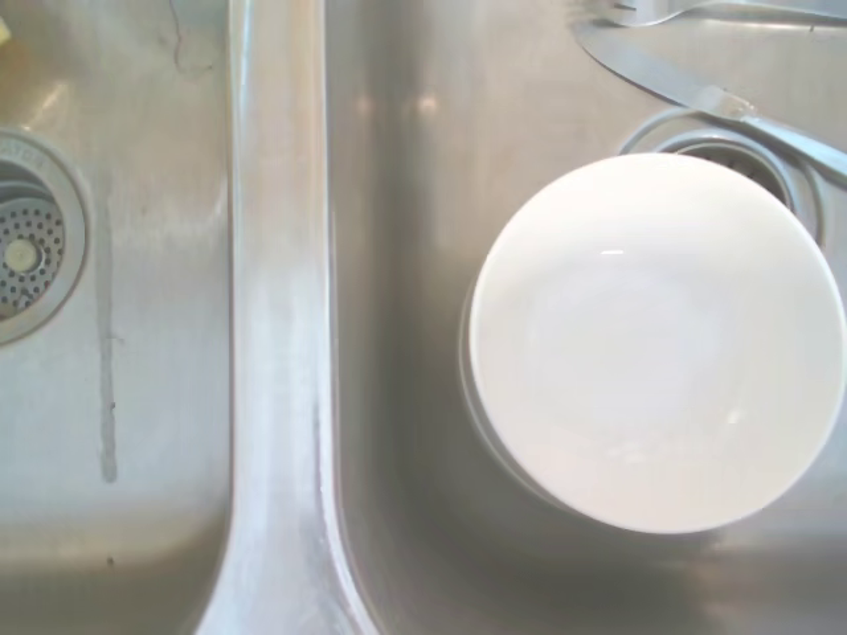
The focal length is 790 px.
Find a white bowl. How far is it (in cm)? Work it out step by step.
Location: (655, 344)
Endpoints: (656, 154), (656, 532)
Span in pixels = 532 - 154 = 378 px
Physical span ≈ 15.0 cm
Distance = focal length × physical span / span in pixels = 790 × 15.0 / 378 = 31.3 cm
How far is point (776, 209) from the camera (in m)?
0.32
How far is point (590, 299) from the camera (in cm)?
33.6
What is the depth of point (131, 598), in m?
0.41
